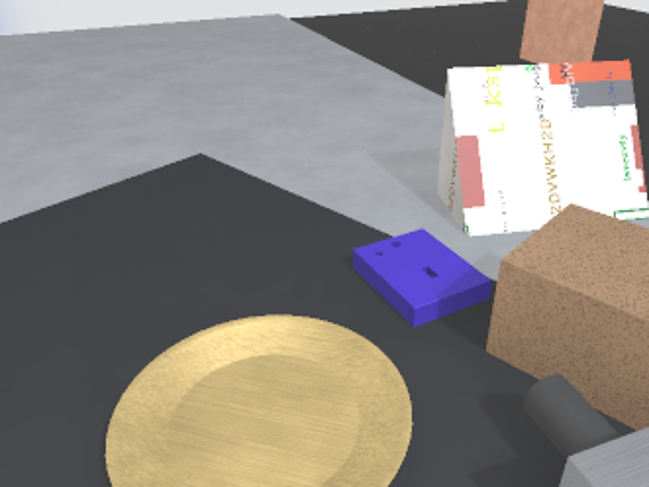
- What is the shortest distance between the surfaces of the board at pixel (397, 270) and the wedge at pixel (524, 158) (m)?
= 0.038
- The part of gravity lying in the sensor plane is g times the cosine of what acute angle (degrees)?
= 32
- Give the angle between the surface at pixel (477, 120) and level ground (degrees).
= 55
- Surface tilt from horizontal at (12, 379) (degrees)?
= 0
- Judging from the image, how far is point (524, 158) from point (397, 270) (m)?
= 0.152
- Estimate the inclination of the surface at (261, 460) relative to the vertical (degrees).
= 90
